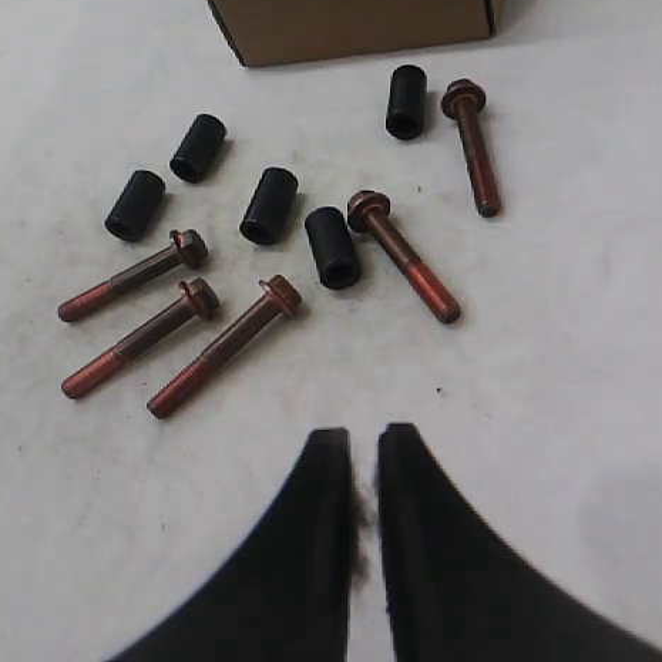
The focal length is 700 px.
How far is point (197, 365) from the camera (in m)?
0.257
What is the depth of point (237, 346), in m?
0.259
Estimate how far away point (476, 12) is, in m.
0.323
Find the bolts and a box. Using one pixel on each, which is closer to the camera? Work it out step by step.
Bolts: pixel (225, 348), depth ~ 25.8 cm
Box: pixel (352, 16), depth ~ 34.0 cm
Compare the depths: 25.8 < 34.0
Closer: bolts
